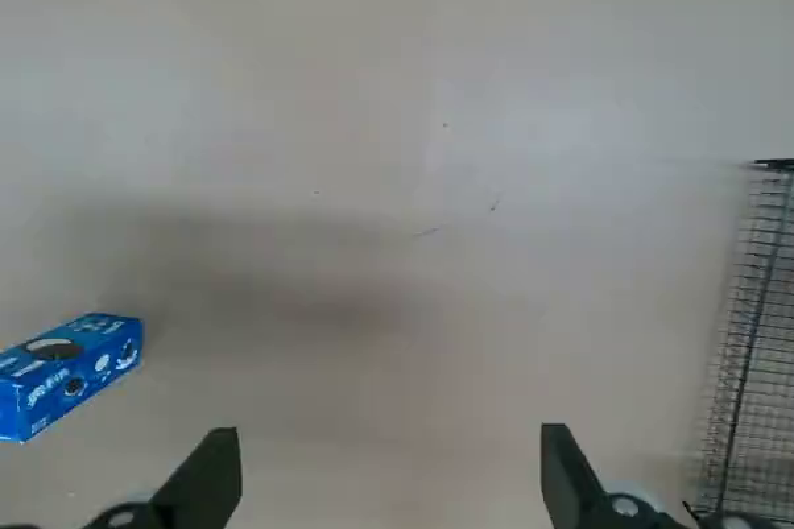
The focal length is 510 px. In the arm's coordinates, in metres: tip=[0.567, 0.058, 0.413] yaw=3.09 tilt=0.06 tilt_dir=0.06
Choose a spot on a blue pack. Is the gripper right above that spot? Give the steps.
Blue pack: pixel (57, 370)
Going straight down, the gripper lands at: (440, 254)
Error right in the image: about -0.342 m
Error up in the image: about -0.089 m
Image right, in the arm's axes = (cos(yaw), sin(yaw)) = (cos(3.09), sin(3.09)) = (-0.999, 0.052)
Image up, in the arm's axes = (-sin(yaw), cos(yaw)) = (-0.052, -0.999)
Move = error right * image right + error up * image up = -0.342 * (-0.999, 0.052) + (-0.089) * (-0.052, -0.999) = (0.346, 0.071) m
Target = tip + move = (0.567, 0.058) + (0.346, 0.071) = (0.913, 0.129) m
Length of the move = sqrt(0.346^2 + 0.071^2) = 0.353 m
Lined up (within 0.02 m)? 0.353 >= 0.02, so no
